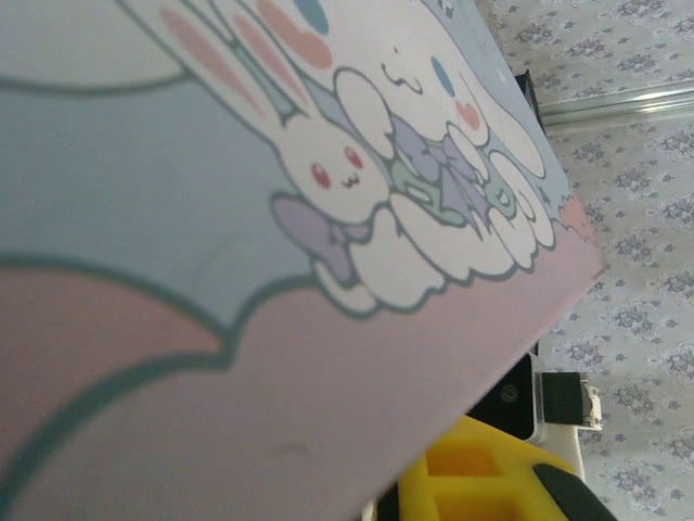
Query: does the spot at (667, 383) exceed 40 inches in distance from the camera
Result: No
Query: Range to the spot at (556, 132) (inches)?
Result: Approx. 30.7 inches
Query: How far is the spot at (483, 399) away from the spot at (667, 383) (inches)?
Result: Approx. 22.6 inches
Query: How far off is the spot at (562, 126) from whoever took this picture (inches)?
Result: Approx. 30.4 inches
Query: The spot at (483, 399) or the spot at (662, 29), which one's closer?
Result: The spot at (483, 399)
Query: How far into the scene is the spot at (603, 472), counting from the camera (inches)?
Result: Approx. 24.1 inches
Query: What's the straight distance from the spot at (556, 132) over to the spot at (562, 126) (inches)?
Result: Approx. 0.6 inches
